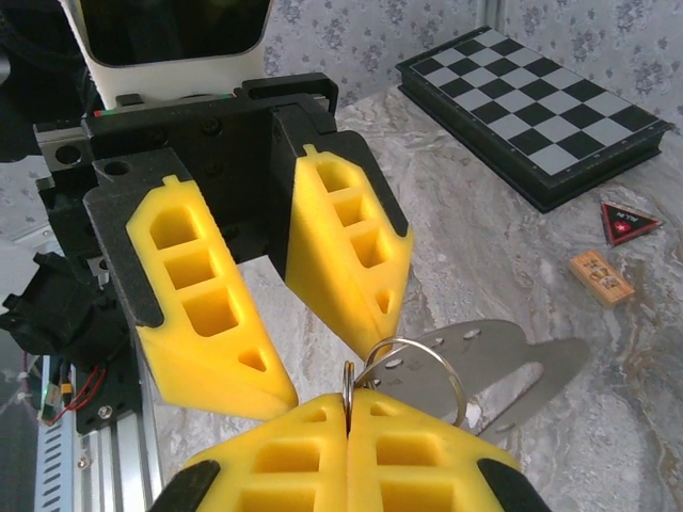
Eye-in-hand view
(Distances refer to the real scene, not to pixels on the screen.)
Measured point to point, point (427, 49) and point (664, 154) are 0.44 m apart.
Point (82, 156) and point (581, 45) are 0.74 m apart.
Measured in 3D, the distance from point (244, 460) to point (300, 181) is 0.08 m.
